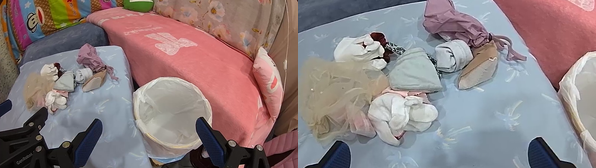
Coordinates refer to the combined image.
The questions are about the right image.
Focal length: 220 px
Is the rolled white sock at column 454, row 57's width under 3.6 centimetres? Answer in JSON.

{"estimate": false}

Which sits in front relative to the camera, the rolled white sock at column 454, row 57 or the pink blanket at column 576, row 6? Answer in JSON.

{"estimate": "rolled white sock"}

Can you tell how far the white crumpled wad at column 360, row 54 is from the camera in cm? A rough figure will do. Answer in JSON.

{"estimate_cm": 36}

Quick one: depth of the mauve drawstring pouch at column 452, row 20 in cm? A rough figure will do. Answer in JSON.

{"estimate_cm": 37}

How far does the white crumpled wad at column 360, row 54 sit from the rolled white sock at column 454, row 57 in cm? A rough figure will do. Answer in JSON.

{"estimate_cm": 16}

